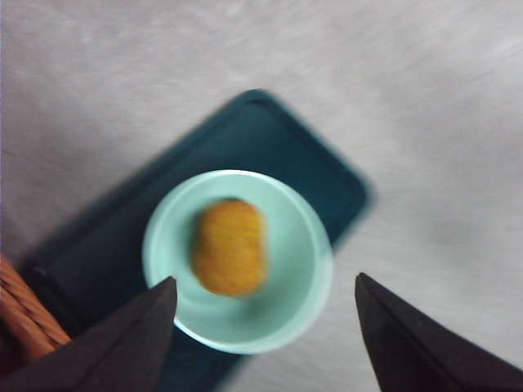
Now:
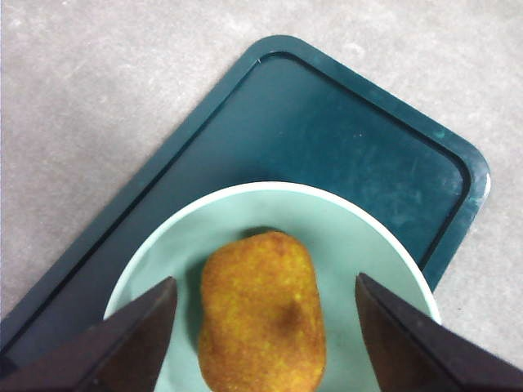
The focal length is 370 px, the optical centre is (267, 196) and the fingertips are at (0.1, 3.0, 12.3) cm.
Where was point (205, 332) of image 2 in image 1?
[203, 247]
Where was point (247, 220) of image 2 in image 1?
[228, 192]
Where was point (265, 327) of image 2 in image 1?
[234, 247]
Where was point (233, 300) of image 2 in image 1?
[218, 231]
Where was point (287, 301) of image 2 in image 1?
[246, 237]
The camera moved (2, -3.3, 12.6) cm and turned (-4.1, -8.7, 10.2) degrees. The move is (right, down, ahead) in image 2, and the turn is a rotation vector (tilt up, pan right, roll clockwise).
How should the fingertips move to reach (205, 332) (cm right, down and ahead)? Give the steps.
In image 1: (203, 247)
Lens distortion: small
Corrected for the turn = (203, 247) rotated by (4.1, 8.7, -10.2) degrees = (267, 225)
Shift in y = 225 - 332 = -107 px
Pixels from centre = 225 - 196 = 29 px
Depth = (focal length × move down - pixels from centre × move ahead) / shift = (370 × (-3.3) - 29 × 12.6) / (-107) = (-1221 - 365.4) / (-107) = -1586.4 / (-107) = 14.8 cm
Right of the camera = (x - centre x) × depth / focal length = (205 - 267) × 14.8 / 370 = -2.5 cm
Down from the camera = (y - centre y) × depth / focal length = (332 - 196) × 14.8 / 370 = 5.4 cm
Offset = (right, down, depth) - fingertips = (-2.5, 5.4, 14.8) - (0.1, 3.0, 12.3) = (-2.6, 2.4, 2.5) cm
Would closing now pinch that exact spot? no
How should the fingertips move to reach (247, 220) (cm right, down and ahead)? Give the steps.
In image 1: (228, 192)
Lens distortion: small
Corrected for the turn = (228, 192) rotated by (4.1, 8.7, -10.2) degrees = (282, 168)
Shift in y = 168 - 220 = -52 px
Pixels from centre = 168 - 196 = -28 px
Depth = (focal length × move down - pixels from centre × move ahead) / shift = (370 × (-3.3) - (-28) × 12.6) / (-52) = (-1221 - (-352.8)) / (-52) = -868.2 / (-52) = 16.7 cm
Right of the camera = (x - centre x) × depth / focal length = (247 - 267) × 16.7 / 370 = -0.9 cm
Down from the camera = (y - centre y) × depth / focal length = (220 - 196) × 16.7 / 370 = 1.1 cm
Offset = (right, down, depth) - fingertips = (-0.9, 1.1, 16.7) - (0.1, 3.0, 12.3) = (-1.0, -1.9, 4.4) cm
Would closing now pinch that exact spot? no
